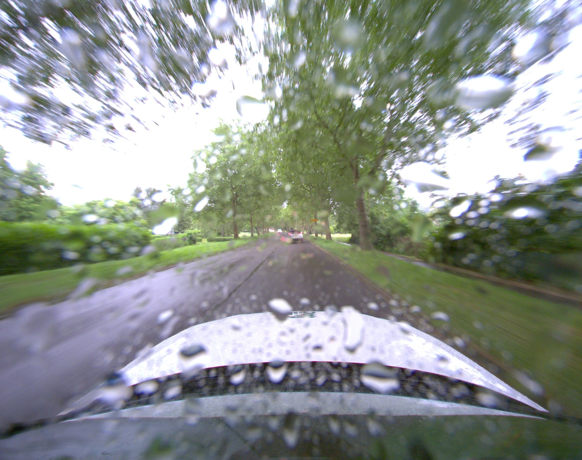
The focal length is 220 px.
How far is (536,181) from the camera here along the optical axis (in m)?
9.67

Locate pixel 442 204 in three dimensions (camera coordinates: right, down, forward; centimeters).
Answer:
(853, -139, 1265)

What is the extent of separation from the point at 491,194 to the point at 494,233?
2062 millimetres

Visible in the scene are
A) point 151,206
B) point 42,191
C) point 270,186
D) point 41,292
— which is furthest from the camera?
point 151,206

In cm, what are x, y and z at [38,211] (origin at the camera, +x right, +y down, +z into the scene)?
(-3985, -268, 3380)

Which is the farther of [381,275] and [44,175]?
[44,175]

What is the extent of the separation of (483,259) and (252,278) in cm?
1251

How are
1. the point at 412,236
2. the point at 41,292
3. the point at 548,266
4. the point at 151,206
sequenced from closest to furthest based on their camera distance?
the point at 41,292
the point at 548,266
the point at 412,236
the point at 151,206

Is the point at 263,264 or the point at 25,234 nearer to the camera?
the point at 263,264

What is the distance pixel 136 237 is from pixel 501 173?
26.2 metres

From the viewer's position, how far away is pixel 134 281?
6796 mm

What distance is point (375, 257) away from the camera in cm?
1025

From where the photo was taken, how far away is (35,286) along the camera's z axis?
522 centimetres

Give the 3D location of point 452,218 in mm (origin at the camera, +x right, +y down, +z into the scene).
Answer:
(10100, -648, 13993)

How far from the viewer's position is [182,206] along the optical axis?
3003 centimetres

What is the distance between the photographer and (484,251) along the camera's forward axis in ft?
39.8

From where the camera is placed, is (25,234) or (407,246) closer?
(25,234)

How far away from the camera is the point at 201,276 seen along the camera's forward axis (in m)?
7.35

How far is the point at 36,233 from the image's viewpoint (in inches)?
454

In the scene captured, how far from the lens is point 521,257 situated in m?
10.4

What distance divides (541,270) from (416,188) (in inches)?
243

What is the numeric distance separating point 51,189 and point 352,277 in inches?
2131

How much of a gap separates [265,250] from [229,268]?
7.90 meters
